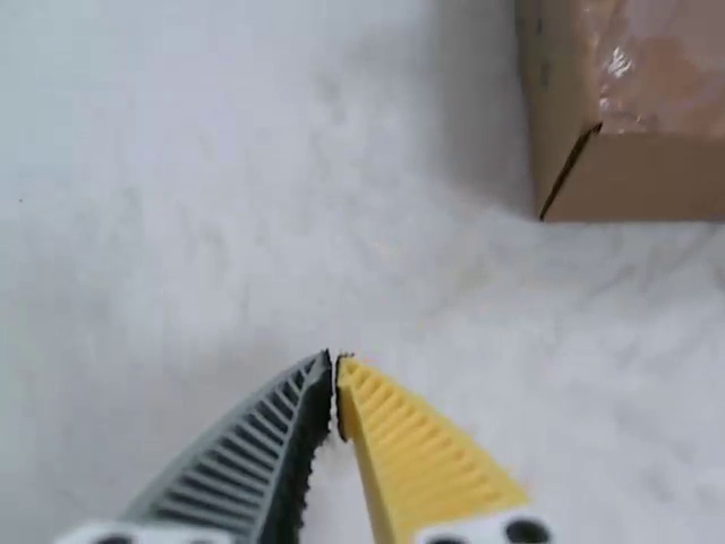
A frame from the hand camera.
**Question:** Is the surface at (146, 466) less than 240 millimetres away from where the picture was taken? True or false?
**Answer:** true

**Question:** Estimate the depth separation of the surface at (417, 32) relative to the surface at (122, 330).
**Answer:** About 35 millimetres.

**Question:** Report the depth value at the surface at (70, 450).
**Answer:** The surface at (70, 450) sits about 164 millimetres away.

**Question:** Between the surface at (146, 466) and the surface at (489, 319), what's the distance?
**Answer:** I get 118 millimetres.

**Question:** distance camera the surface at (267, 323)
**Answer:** Close to 173 millimetres.

